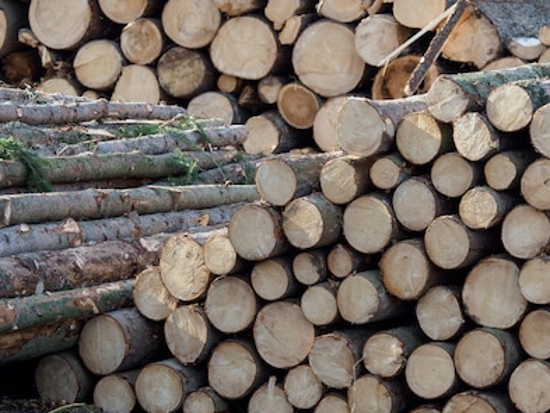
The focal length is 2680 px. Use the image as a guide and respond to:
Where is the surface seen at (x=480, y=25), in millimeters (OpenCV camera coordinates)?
(1426, -1251, 18576)

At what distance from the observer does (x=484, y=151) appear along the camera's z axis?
10.7 m

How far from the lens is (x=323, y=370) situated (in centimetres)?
1124

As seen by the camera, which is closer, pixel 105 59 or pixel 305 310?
pixel 305 310

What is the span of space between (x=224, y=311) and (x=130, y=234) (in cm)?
221

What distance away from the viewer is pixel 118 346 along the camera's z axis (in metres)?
12.0

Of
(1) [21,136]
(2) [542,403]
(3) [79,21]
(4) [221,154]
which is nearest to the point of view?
(2) [542,403]

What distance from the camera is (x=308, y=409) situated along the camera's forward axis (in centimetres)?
1155

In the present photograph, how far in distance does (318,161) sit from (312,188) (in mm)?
262

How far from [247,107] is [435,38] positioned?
3.47 meters

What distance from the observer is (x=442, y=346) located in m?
11.0

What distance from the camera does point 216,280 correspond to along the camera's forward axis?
11.7m

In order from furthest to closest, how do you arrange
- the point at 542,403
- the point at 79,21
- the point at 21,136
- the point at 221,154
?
the point at 79,21 → the point at 221,154 → the point at 21,136 → the point at 542,403

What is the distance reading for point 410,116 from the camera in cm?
1112

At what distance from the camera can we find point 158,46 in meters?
20.5

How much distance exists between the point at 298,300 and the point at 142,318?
1.06m

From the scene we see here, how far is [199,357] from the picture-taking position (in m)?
11.8

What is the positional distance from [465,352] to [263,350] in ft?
3.53

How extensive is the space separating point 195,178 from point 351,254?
4747 millimetres

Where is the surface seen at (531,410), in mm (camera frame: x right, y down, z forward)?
(1026, 819, 10742)

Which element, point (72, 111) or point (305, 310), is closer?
point (305, 310)

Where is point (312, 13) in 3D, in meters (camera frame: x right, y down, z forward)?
(0.28, -1.44, 20.05)

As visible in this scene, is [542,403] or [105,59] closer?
[542,403]
